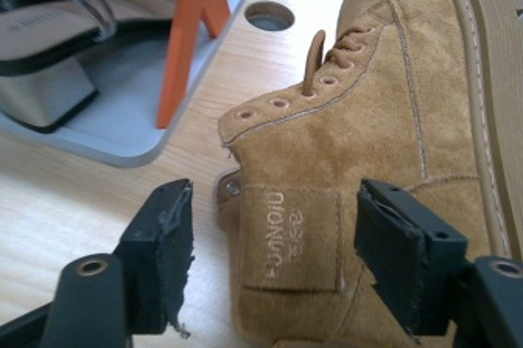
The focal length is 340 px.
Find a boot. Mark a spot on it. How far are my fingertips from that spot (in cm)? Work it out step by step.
Where the fingertips would meet: at (271, 203), depth ≈ 11.2 cm
Boot: at (389, 118), depth ≈ 15.0 cm
Ahead = object depth - fingertip depth = 15.0 - 11.2 = 3.8 cm
Right of the fingertips ≈ 5.5 cm
Down from the fingertips ≈ -3.6 cm
Straight-line distance = √(ahead² + right² + down²) = √(3.8² + 5.5² + (-3.6)²) = 7.6 cm
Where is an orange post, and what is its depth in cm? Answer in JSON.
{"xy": [187, 17], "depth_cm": 20.7}
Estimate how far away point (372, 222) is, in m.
0.087
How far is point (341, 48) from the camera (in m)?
0.179
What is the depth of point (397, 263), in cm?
7.7
